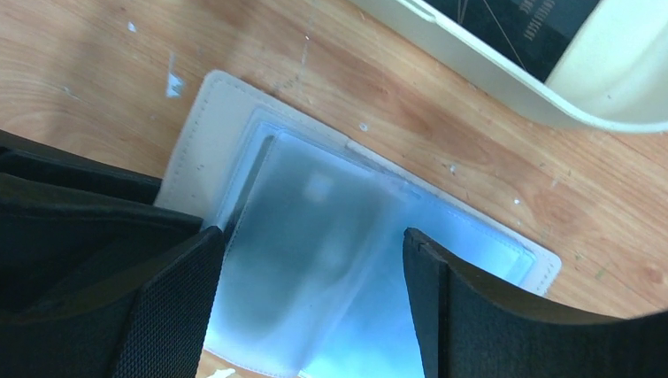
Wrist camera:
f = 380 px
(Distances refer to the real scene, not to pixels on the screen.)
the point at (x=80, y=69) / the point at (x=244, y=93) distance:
76 mm
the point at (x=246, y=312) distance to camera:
156 mm
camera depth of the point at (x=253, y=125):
144 mm
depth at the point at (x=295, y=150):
145 mm
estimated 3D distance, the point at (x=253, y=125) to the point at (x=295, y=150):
19 mm
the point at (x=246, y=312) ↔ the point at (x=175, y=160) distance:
67 mm
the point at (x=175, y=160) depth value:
144 mm
